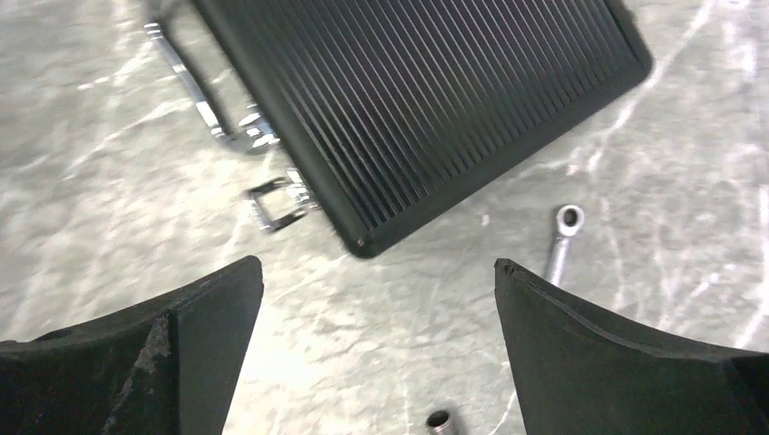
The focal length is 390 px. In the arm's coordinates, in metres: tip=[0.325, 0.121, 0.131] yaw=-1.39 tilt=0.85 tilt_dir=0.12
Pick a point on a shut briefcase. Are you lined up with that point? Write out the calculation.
Shut briefcase: at (426, 100)
Spot straight below the gripper: (374, 248)
Offset right in the picture: about 0.029 m
Offset up in the picture: about 0.080 m
Picture right, in the arm's axes = (cos(yaw), sin(yaw)) = (cos(-1.39), sin(-1.39)) = (0.180, -0.984)
Picture up, in the arm's axes = (-sin(yaw), cos(yaw)) = (0.984, 0.180)
Move = offset right * picture right + offset up * picture up = 0.029 * (0.180, -0.984) + 0.080 * (0.984, 0.180) = (0.084, -0.014) m
New position = tip + move = (0.325, 0.121) + (0.084, -0.014) = (0.409, 0.107) m
Distance to move = sqrt(0.084^2 + (-0.014)^2) = 0.085 m
Lined up (within 0.02 m)? 0.085 >= 0.02, so no
